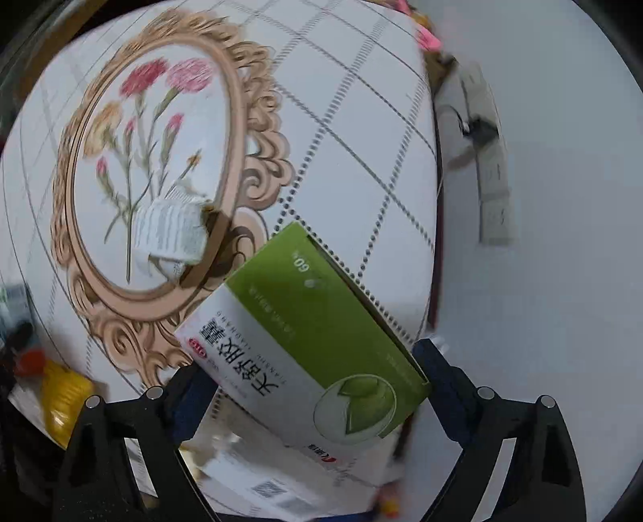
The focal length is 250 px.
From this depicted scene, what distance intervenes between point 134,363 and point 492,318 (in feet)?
1.633

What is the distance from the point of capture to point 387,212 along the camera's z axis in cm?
15.2

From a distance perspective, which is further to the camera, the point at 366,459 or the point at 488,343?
the point at 488,343

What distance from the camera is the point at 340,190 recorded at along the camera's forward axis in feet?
0.483

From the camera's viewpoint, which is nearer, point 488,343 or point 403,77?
point 403,77

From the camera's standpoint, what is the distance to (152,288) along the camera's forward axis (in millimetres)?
134

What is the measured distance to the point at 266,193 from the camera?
5.57 inches

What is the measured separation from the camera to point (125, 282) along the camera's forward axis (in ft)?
0.427

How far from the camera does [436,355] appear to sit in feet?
0.284

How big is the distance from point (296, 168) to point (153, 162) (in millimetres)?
101

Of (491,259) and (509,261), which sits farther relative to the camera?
(491,259)

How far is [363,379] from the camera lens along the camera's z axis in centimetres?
7.6

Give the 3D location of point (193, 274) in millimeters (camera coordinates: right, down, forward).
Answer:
(-77, 1, 138)

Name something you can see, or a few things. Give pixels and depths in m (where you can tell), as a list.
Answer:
- power strip (490, 193): 0.364 m
- crumpled white printed wrapper (169, 237)
- green-and-white box (306, 321): 0.073 m

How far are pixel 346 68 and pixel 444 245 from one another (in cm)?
46.8

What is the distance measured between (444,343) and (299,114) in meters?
0.527

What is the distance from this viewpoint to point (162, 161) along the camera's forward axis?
13.0cm

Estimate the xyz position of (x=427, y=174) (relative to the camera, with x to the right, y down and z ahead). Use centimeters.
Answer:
(7.7, -7.1, 15.7)
